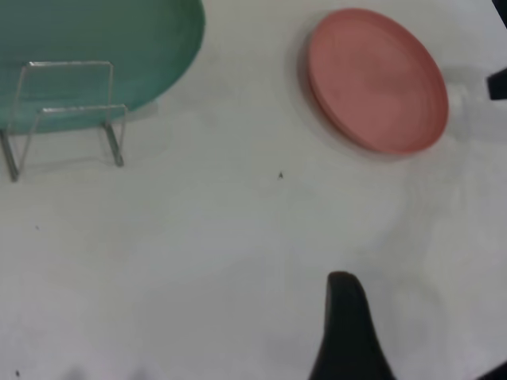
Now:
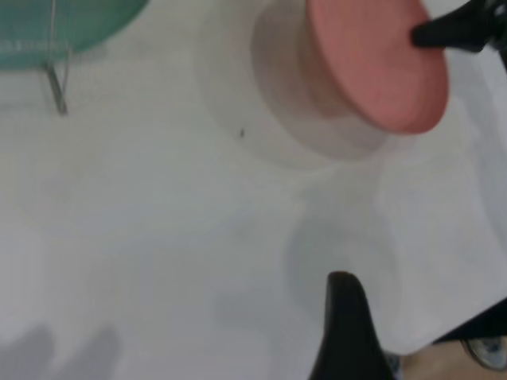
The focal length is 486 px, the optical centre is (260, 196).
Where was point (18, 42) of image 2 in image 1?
[80, 105]
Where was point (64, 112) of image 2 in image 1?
[121, 165]
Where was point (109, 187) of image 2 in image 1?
[161, 229]
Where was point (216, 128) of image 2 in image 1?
[258, 170]
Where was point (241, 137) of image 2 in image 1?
[279, 178]
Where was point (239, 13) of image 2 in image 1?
[274, 65]
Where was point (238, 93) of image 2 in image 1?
[276, 137]
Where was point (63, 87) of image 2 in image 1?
[119, 142]
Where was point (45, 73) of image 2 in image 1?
[104, 130]
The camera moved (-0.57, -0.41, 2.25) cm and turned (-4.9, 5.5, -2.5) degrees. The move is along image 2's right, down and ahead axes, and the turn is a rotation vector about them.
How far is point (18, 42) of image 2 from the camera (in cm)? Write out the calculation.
Match in image 1: (80, 105)
Lens distortion: small
Corrected for the turn = (80, 105) rotated by (4.9, -5.5, 2.5) degrees = (26, 47)
Disparity in x = 26 - 18 = 8 px, too small to triangulate
Depth by eye ≈ 35.0 cm
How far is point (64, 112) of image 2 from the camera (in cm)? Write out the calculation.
Match in image 1: (121, 165)
Lens distortion: small
Corrected for the turn = (121, 165) rotated by (4.9, -5.5, 2.5) degrees = (70, 114)
Disparity in x = 70 - 64 = 6 px, too small to triangulate
Depth by eye ≈ 38.5 cm
